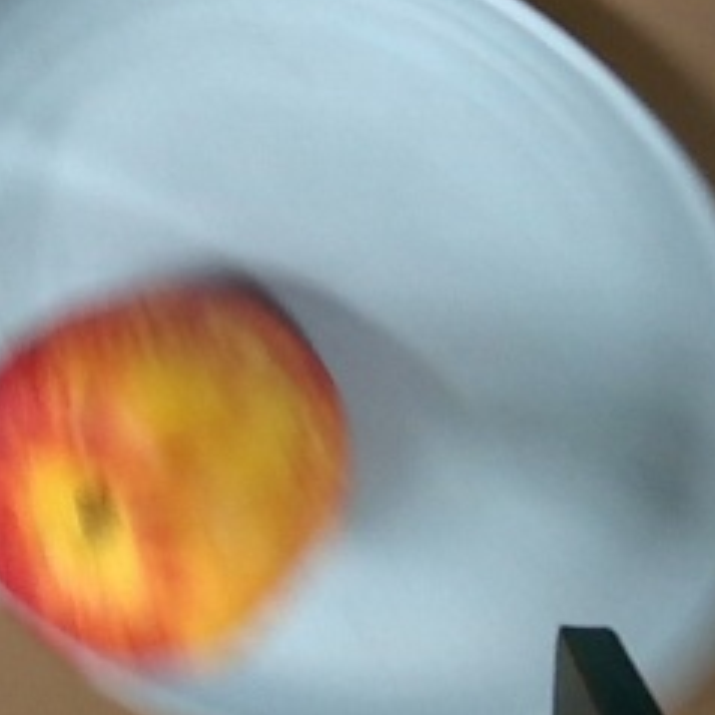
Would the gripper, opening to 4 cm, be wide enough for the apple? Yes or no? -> no
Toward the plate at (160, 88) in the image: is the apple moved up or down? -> up
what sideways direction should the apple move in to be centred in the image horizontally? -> right
